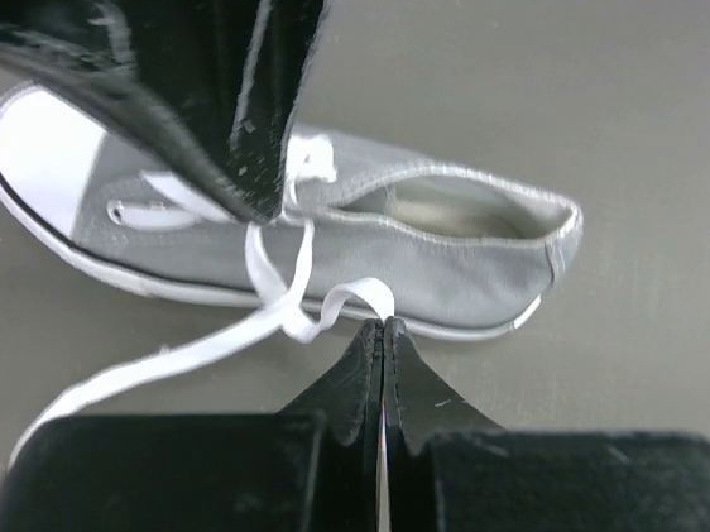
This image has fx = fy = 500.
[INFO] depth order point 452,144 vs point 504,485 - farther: point 452,144
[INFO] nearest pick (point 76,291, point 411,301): point 411,301
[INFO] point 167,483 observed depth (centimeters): 3.2
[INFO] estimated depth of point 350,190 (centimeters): 17.7
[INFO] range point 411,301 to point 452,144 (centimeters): 10.0
